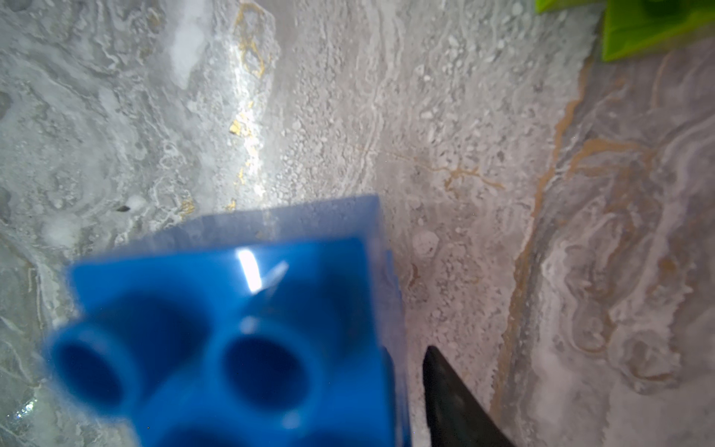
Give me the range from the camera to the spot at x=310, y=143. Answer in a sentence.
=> The distance between the camera and the spot at x=310, y=143 comes out to 3.8 in.
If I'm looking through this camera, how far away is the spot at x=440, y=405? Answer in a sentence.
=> The spot at x=440, y=405 appears at a camera distance of 2.9 in.
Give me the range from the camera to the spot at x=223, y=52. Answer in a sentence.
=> Seen from the camera, the spot at x=223, y=52 lies at a depth of 3.6 in.
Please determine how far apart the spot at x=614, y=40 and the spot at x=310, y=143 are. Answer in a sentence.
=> The distance separating the spot at x=614, y=40 and the spot at x=310, y=143 is roughly 3.9 in.
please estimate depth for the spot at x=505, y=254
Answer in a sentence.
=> The range from the camera to the spot at x=505, y=254 is 3.8 in.
